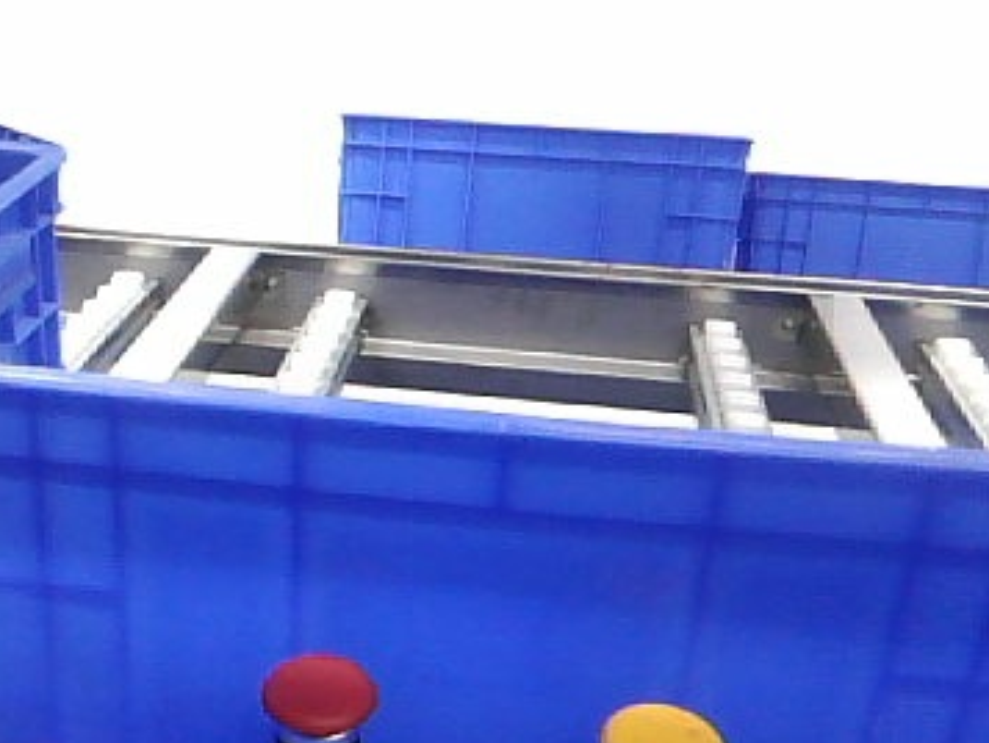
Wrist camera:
For a two-finger grasp, how wide is the red button? Give it in millimetres. Format: JSON Answer: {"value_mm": 37}
If I'm looking through this camera, how far away is the red button? Give it in millimetres. Format: JSON Answer: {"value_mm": 435}
